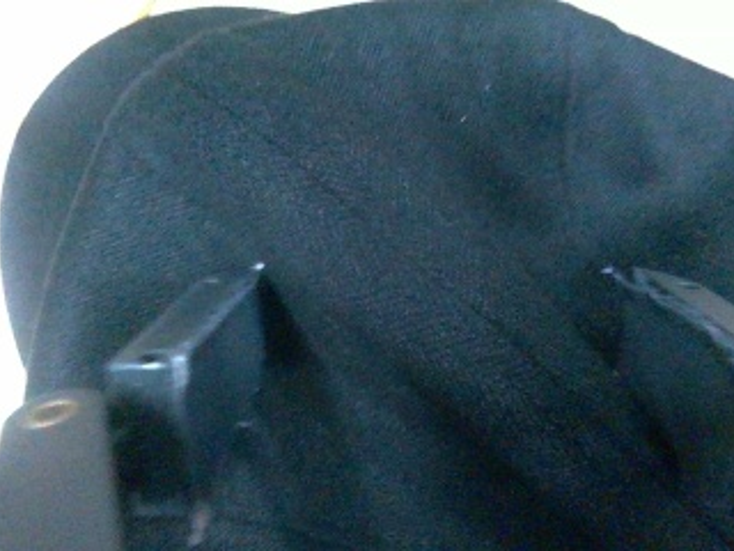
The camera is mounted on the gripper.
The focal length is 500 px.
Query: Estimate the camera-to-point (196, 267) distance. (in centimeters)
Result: Roughly 9.7 centimeters.
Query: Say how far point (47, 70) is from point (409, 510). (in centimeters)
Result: Roughly 17.3 centimeters.
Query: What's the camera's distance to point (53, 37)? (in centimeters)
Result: Roughly 16.6 centimeters.
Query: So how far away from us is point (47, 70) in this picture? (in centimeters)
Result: Roughly 16.5 centimeters.
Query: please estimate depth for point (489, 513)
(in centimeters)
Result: Roughly 8.9 centimeters.
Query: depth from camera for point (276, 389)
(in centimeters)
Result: Roughly 9.7 centimeters.
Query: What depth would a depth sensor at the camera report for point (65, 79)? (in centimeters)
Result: Roughly 13.4 centimeters.
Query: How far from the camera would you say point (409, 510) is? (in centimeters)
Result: Roughly 9.1 centimeters.
